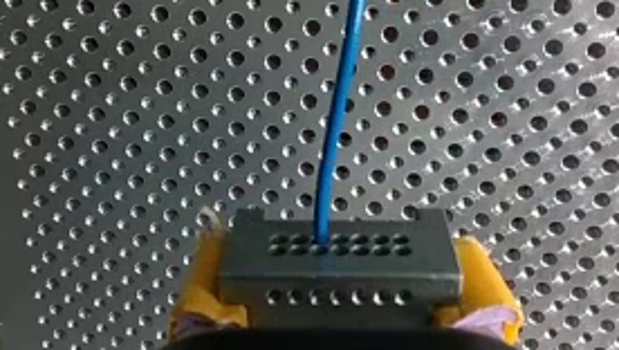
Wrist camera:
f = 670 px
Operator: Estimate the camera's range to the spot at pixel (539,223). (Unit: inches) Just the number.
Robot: 14.6
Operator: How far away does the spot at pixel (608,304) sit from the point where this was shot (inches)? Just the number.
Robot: 15.2
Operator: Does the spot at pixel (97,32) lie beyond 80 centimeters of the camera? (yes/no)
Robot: no
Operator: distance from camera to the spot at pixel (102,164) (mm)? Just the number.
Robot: 398
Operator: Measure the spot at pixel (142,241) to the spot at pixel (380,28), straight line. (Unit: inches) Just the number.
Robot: 7.8
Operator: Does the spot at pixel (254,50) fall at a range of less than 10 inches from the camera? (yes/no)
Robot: no
